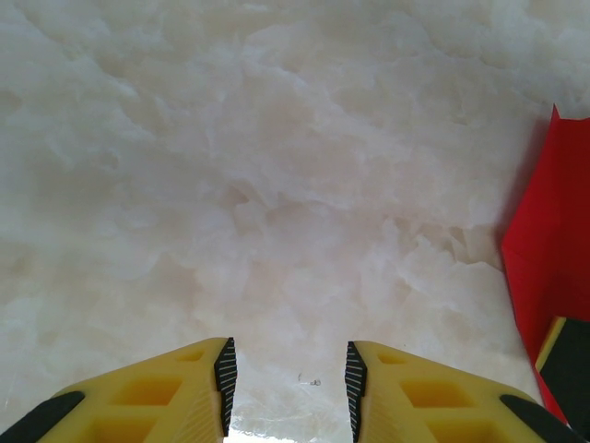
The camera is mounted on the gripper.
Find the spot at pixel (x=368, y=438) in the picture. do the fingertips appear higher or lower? In the picture, the fingertips appear higher than the spot at pixel (x=368, y=438).
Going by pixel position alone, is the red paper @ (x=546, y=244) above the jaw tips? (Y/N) Y.
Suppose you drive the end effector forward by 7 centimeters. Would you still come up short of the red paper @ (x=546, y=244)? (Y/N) Y
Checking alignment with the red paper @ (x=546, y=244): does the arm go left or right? From what I can see, right.
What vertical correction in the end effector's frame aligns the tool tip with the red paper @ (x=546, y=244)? Move the gripper 4.0 centimeters down.
